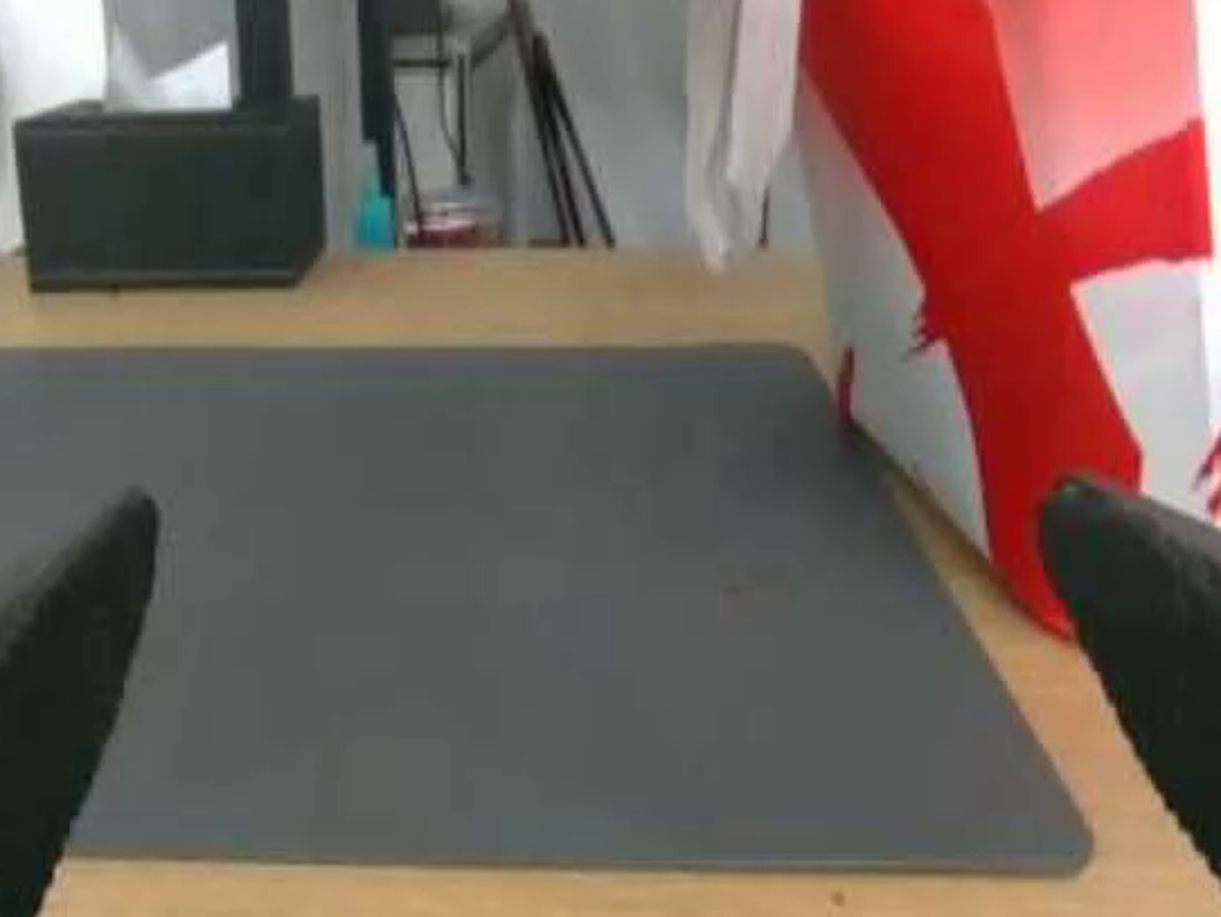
Measure the black tissue box at pixel column 138, row 201 for me, longest side.
Roughly 0.215 m at its longest.

